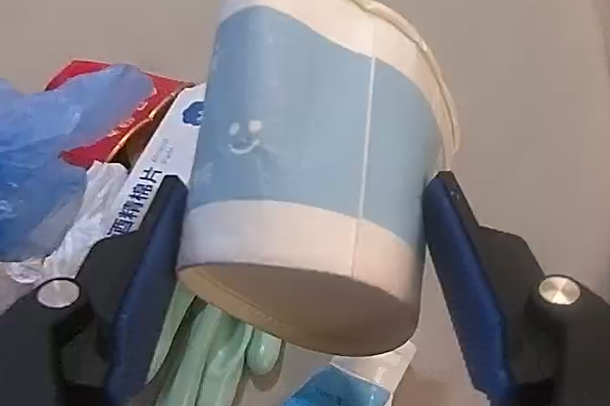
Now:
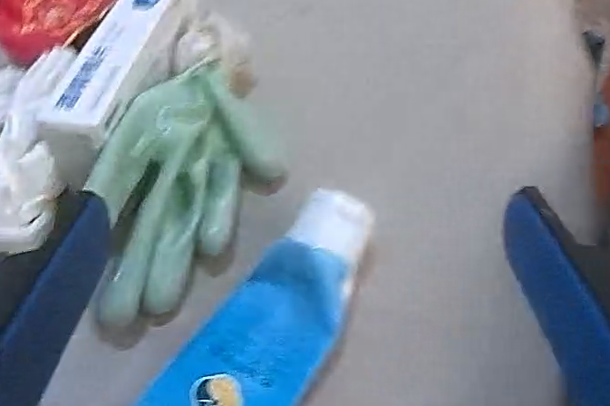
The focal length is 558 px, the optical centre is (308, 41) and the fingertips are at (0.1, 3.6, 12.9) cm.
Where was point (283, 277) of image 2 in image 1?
[327, 400]
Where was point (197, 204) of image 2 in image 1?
[245, 330]
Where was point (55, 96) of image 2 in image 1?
[110, 217]
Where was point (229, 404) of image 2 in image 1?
out of view
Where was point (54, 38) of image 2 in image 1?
[107, 141]
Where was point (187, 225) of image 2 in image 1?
[236, 348]
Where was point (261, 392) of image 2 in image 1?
out of view
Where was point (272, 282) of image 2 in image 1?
[316, 403]
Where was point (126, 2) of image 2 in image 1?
[178, 113]
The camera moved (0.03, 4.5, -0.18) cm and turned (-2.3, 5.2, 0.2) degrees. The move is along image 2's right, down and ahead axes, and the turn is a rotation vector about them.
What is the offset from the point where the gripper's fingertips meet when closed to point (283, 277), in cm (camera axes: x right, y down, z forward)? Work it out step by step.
Match in image 1: (327, 400)
Lens distortion: too large to triangulate
Depth ≈ 18.8 cm
Right of the camera ≈ -0.9 cm
Down from the camera ≈ 8.5 cm
Offset = (right, down, depth) − fingertips = (-0.9, 8.5, 18.8) − (0.1, 3.6, 12.9) = (-1.0, 4.9, 5.9) cm
If I closed now, would that point be between the fingertips? no
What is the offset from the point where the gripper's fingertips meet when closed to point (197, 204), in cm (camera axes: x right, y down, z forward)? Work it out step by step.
Match in image 1: (245, 330)
Lens distortion: too large to triangulate
Depth ≈ 20.9 cm
Right of the camera ≈ -4.4 cm
Down from the camera ≈ 6.4 cm
Offset = (right, down, depth) − fingertips = (-4.4, 6.4, 20.9) − (0.1, 3.6, 12.9) = (-4.5, 2.8, 8.0) cm
If I closed now, would that point be between the fingertips? no
